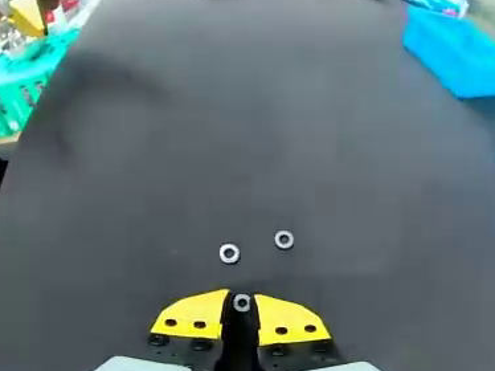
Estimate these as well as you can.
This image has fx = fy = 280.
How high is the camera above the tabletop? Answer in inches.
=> 5.2 inches
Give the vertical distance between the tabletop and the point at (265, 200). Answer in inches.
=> 0.0 inches
